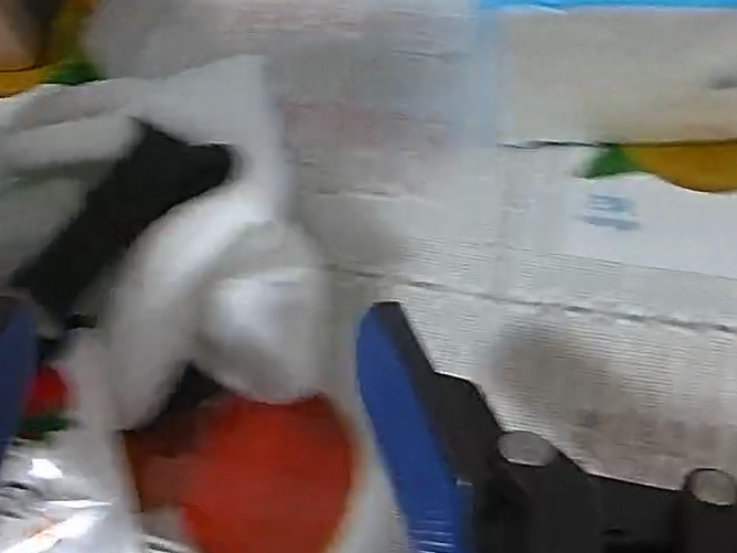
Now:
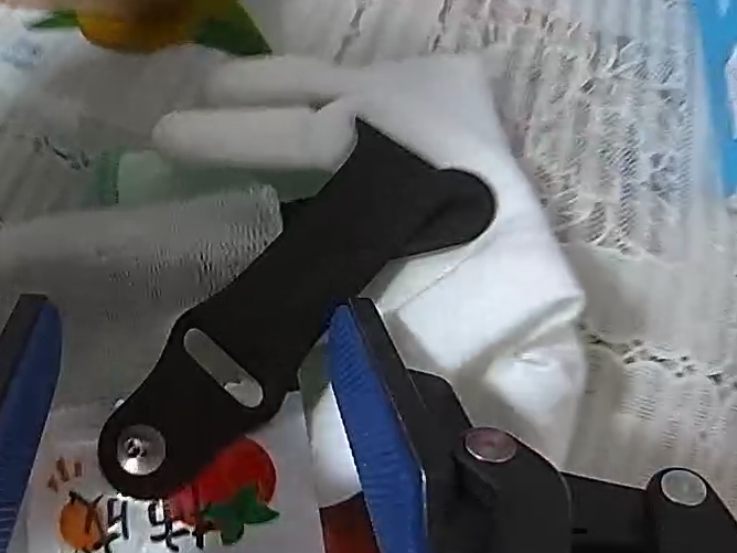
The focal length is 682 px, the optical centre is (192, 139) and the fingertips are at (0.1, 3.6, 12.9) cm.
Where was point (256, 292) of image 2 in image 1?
[57, 258]
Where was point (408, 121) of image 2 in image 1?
[177, 114]
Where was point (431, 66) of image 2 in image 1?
[212, 68]
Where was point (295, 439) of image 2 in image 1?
[105, 378]
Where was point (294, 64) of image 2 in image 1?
[107, 85]
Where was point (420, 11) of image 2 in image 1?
[223, 26]
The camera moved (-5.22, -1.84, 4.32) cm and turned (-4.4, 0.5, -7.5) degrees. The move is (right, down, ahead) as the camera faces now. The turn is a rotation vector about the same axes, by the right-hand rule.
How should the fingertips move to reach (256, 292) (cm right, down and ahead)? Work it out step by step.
Same point in image 1: (57, 258)
Lens distortion: small
Corrected for the turn = (57, 258) rotated by (4.4, -0.5, 7.5) degrees = (41, 186)
Disparity in x = 41 - 256 = -215 px
Pixels from centre = 41 - 192 = -151 px
Depth = (focal length · move right - pixels from centre · move ahead) / disparity = (682 · (-5.22) - (-151) · 4.32) / (-215) = (-3560.04 - (-652.32)) / (-215) = -2907.72 / (-215) = 13.5 cm
Right of the camera = (x - centre x) · depth / focal length = (256 - 192) · 13.5 / 682 = 1.3 cm
Down from the camera = (y - centre y) · depth / focal length = (292 - 139) · 13.5 / 682 = 3.0 cm
From the fingertips = (right, down, depth) - fingertips = (1.3, 3.0, 13.5) - (0.1, 3.6, 12.9) = (1.2, -0.6, 0.6) cm
If I closed now, would that point be between the fingertips? maybe
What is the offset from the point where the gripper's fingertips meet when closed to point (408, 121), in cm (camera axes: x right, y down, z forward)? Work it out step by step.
Same point in image 1: (177, 114)
Lens distortion: small
Corrected for the turn = (177, 114) rotated by (4.4, -0.5, 7.5) degrees = (178, 59)
Disparity in x = 178 - 408 = -230 px
Pixels from centre = 178 - 192 = -14 px
Depth = (focal length · move right - pixels from centre · move ahead) / disparity = (682 · (-5.22) - (-14) · 4.32) / (-230) = (-3560.04 - (-60.48)) / (-230) = -3499.56 / (-230) = 15.2 cm
Right of the camera ≈ 5.0 cm
Down from the camera ≈ -0.4 cm
From the fingertips = (right, down, depth) - fingertips = (5.0, -0.4, 15.2) - (0.1, 3.6, 12.9) = (4.9, -4.0, 2.3) cm
If I closed now, would that point be between the fingertips? no
